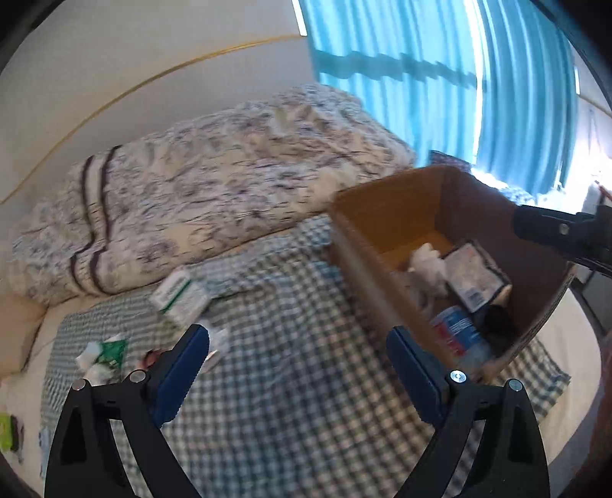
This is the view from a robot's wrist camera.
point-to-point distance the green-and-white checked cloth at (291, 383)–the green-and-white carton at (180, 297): 21 cm
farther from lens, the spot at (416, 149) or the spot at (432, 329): the spot at (416, 149)
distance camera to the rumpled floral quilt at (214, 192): 54 cm
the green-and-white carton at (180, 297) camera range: 34 cm
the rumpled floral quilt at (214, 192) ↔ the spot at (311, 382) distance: 48 cm
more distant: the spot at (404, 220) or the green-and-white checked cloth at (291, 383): the spot at (404, 220)
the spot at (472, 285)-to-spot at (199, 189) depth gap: 30 cm
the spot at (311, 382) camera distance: 28 cm
